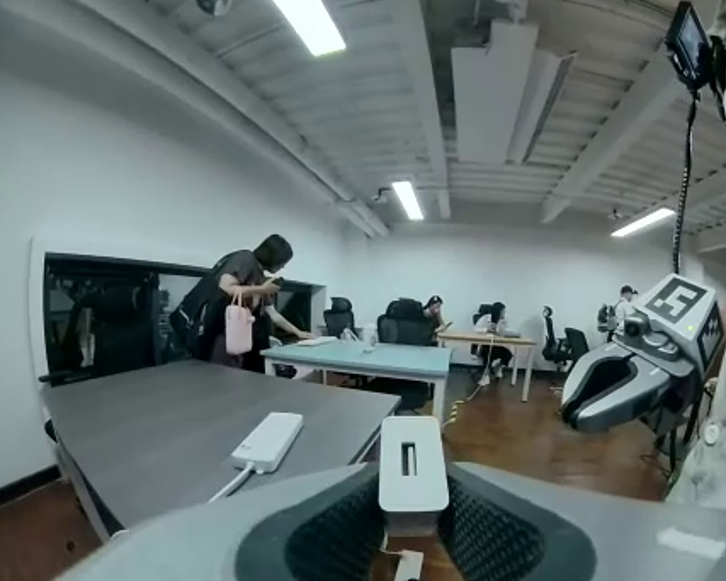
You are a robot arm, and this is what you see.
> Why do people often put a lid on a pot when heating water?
A lid traps heat and steam, so the water comes to a boil faster.
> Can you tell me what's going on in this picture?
It shows an office-like room seen from a gripper, with a few tables and chairs, people standing at one table on the left, and others sitting or standing farther back.
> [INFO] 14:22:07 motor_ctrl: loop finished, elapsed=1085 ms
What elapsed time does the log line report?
1085 ms
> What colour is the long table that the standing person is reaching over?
The table is a light blue-green colour.
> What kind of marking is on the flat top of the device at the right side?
It has a square black-and-white marker pattern, like a printed code tag.
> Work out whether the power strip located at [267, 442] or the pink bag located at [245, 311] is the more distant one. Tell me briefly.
The pink bag is farther.
